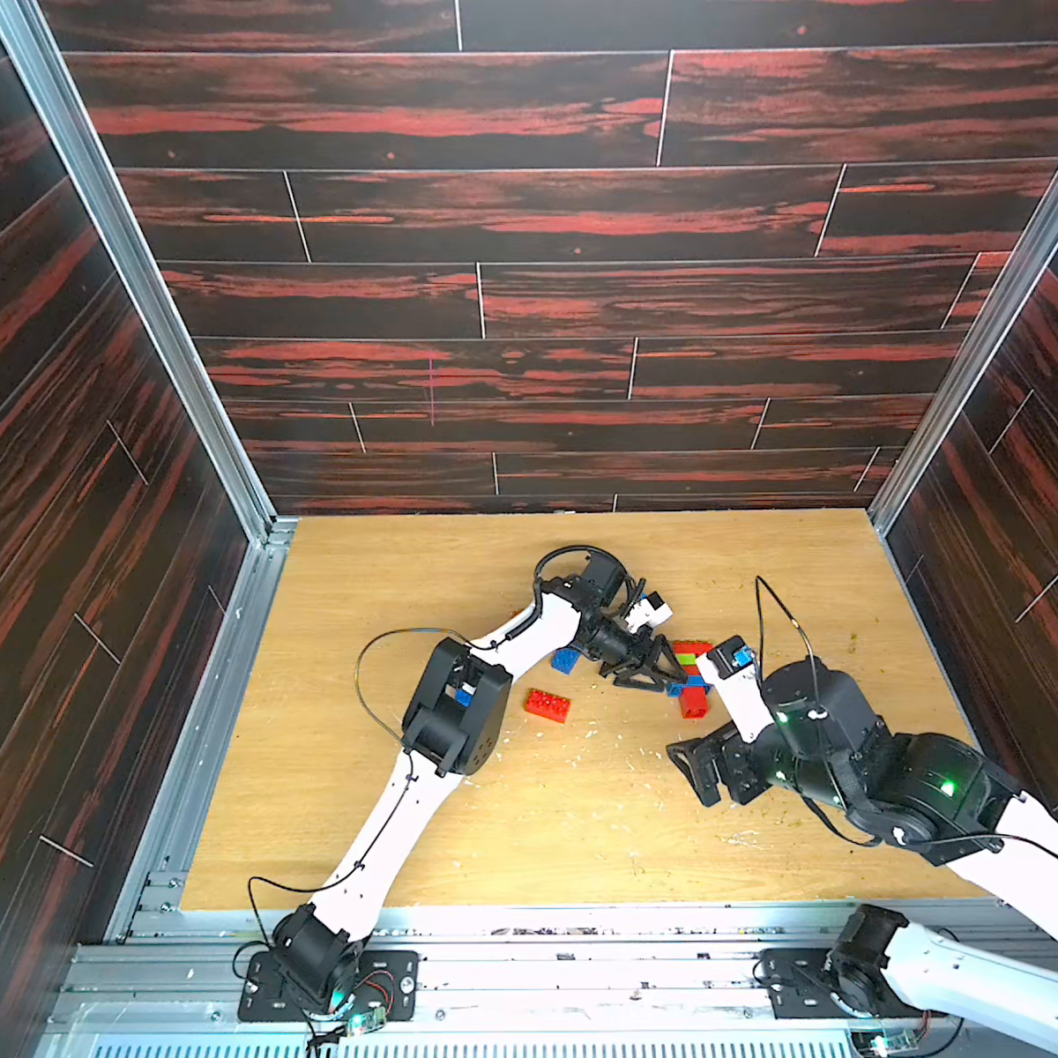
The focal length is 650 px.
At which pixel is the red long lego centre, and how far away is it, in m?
(540, 703), 0.967 m
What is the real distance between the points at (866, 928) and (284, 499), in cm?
113.5
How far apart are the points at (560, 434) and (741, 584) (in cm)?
41.0
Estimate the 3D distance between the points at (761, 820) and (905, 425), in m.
0.70
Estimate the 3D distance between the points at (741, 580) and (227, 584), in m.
0.92
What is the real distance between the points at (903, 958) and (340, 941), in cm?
55.3
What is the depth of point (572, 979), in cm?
76.9
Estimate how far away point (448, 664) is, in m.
0.69
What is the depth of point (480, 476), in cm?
117.6
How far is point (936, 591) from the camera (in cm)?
109.6
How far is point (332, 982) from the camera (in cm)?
65.3
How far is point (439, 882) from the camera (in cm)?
83.1
